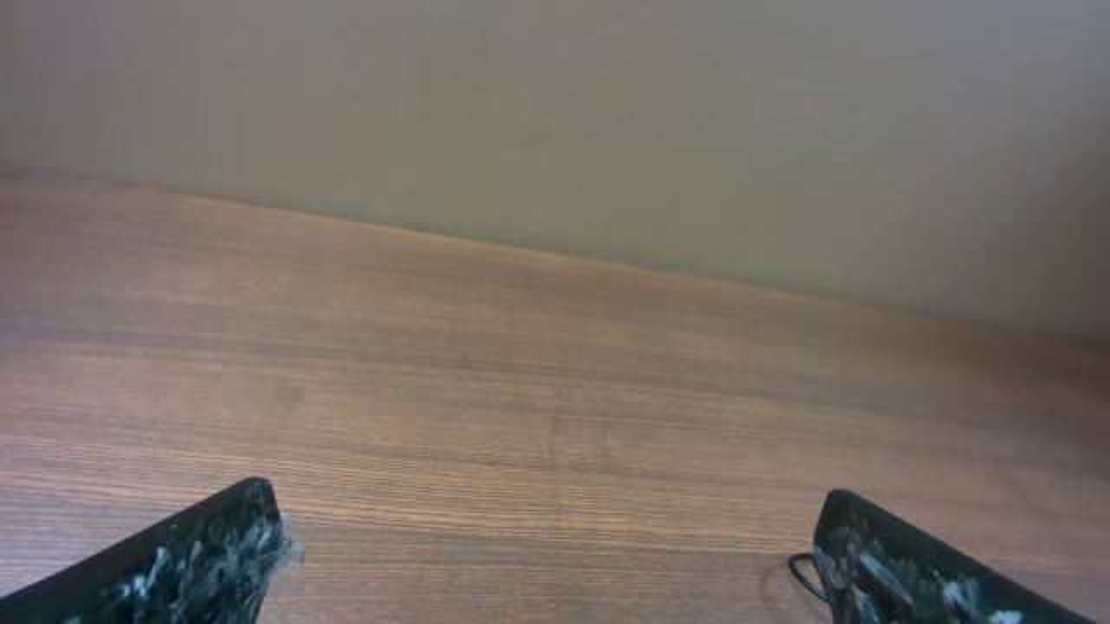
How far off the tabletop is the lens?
approx. 24.8 cm
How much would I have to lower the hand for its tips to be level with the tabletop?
approx. 17.3 cm
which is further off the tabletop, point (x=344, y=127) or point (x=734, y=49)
point (x=734, y=49)
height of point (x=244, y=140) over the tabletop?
approx. 6.0 cm
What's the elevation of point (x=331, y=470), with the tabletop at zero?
approx. 0.0 cm
